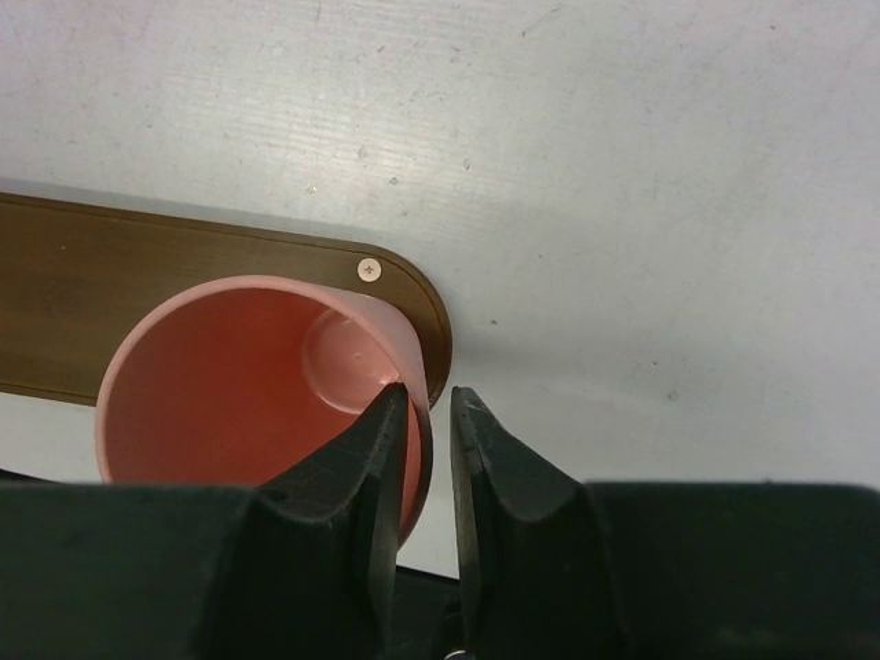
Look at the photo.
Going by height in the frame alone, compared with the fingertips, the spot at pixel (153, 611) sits lower.
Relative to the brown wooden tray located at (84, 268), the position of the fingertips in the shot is lower.
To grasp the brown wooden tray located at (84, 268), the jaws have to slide left.
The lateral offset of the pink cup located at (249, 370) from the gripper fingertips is 7 centimetres to the left.
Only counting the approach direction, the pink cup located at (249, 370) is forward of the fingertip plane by 4 centimetres.
